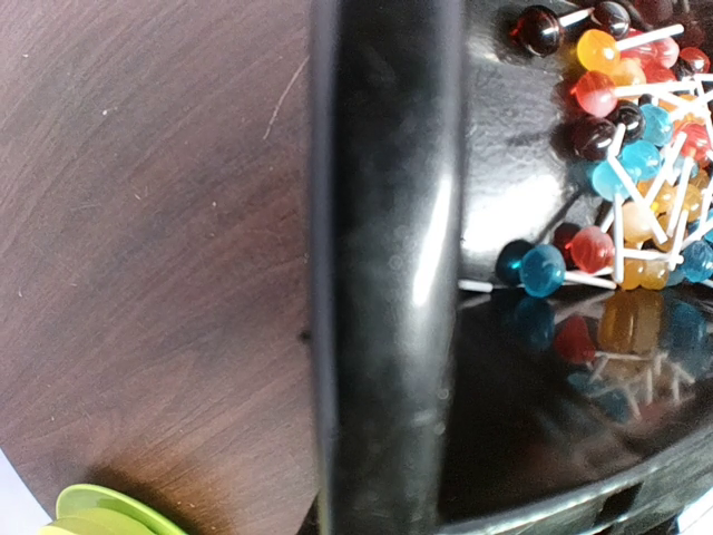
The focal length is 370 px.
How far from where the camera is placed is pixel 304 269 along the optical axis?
0.535 ft

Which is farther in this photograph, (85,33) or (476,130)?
(85,33)

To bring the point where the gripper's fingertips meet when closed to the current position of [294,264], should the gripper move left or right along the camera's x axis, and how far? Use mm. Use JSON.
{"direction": "left", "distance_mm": 32}

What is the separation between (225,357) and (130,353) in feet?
0.192

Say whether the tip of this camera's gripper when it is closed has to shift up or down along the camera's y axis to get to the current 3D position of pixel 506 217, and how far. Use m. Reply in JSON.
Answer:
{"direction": "up", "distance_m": 0.071}

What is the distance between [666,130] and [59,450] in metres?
0.371

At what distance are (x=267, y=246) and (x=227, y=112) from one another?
0.219ft

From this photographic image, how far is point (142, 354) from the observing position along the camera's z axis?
0.560 ft

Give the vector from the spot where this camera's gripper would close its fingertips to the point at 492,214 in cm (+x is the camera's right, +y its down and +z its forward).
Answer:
(3.5, -7.1, 0.9)

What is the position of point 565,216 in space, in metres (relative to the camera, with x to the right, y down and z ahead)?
(0.061, -0.019, 0.103)

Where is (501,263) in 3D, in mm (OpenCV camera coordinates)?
(40, -4, 105)

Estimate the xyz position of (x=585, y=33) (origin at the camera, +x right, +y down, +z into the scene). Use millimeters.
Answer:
(67, -75, 84)

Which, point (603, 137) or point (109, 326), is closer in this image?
point (603, 137)

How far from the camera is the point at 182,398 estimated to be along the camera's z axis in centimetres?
17.3

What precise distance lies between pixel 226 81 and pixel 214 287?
9.7cm

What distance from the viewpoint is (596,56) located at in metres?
0.085

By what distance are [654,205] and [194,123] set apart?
0.631 ft

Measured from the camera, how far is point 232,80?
15.2 centimetres

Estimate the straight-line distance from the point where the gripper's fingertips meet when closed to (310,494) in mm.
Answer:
110

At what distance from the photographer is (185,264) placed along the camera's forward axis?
0.537 feet

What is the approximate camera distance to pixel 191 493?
181mm

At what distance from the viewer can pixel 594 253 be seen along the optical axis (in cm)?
9.7

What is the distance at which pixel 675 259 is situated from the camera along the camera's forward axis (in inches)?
3.75

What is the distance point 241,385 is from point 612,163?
0.583 feet

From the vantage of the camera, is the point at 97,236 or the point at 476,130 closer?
the point at 476,130
